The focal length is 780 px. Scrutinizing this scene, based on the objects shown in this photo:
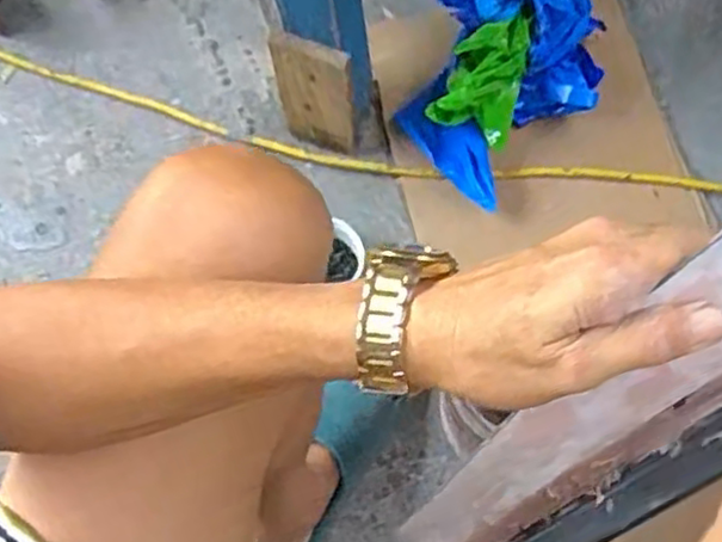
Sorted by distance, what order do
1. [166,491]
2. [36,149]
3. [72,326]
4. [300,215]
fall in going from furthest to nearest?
[36,149] > [166,491] > [300,215] > [72,326]

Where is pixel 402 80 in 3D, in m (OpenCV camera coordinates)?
(0.056, -0.227, 0.981)

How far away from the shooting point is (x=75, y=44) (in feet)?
3.43

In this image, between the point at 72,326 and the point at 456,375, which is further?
the point at 72,326

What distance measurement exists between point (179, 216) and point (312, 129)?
1.778ft

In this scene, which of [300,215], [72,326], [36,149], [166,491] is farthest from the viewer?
[36,149]

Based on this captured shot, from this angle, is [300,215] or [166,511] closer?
[300,215]

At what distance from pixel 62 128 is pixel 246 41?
23.6 cm

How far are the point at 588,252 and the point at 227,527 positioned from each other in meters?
0.29

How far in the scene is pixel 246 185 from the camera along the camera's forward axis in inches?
15.29

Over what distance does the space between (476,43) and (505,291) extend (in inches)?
24.70

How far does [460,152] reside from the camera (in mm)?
873

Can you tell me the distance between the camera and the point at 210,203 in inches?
15.07

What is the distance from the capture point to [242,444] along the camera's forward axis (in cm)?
45.1

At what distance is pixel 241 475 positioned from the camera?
0.45 metres

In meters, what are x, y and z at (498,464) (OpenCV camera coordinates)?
(0.060, 0.085, 0.330)

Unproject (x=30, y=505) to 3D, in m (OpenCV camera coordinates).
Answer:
(-0.174, 0.126, 0.431)

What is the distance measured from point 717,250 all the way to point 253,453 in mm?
292

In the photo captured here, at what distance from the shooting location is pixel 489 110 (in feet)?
2.86

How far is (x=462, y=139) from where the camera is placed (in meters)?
0.86

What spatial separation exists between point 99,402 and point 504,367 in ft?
0.57

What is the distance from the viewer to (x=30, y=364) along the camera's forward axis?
1.109 feet
